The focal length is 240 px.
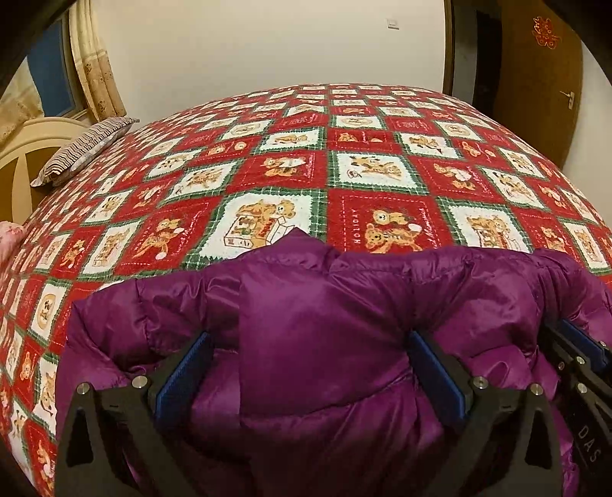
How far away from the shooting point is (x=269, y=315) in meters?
0.074

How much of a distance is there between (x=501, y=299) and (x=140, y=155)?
0.626 m

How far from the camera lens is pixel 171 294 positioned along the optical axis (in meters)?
0.094

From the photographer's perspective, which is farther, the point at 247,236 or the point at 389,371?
the point at 247,236

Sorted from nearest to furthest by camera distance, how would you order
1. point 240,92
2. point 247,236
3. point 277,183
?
point 247,236 → point 277,183 → point 240,92

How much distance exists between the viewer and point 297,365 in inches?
2.83

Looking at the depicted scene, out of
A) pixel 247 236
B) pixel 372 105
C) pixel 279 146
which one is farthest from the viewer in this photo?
pixel 372 105

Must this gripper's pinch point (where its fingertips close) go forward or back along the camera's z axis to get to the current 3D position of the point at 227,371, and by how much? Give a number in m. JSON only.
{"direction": "back", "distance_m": 0.042}

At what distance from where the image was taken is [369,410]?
0.235 feet

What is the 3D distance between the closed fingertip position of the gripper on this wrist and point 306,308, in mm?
60

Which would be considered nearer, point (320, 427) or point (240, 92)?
point (320, 427)

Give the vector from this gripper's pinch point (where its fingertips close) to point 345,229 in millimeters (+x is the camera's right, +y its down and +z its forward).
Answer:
(26, -58, 29)

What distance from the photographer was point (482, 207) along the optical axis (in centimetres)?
17.3

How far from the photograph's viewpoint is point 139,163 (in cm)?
35.0

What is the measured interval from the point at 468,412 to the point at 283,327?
2.66 inches

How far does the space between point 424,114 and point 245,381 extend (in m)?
0.536

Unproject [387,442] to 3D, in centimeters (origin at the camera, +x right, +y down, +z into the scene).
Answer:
(2.9, 6.5, 6.3)

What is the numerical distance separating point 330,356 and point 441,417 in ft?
0.159

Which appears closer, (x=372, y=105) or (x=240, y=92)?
(x=372, y=105)

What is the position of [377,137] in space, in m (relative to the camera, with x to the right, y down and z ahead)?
(0.095, -0.173, 0.281)

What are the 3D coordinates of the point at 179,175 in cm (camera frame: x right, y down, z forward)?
(-17.1, -11.7, 26.4)

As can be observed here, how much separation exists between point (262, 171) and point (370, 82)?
67.64 inches

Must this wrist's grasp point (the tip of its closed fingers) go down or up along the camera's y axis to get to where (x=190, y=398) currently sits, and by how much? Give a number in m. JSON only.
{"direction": "down", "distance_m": 0.018}

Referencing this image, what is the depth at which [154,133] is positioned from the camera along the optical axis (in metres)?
0.553

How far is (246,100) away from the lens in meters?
0.606

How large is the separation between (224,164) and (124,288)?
0.208 metres

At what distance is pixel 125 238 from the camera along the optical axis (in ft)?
0.643
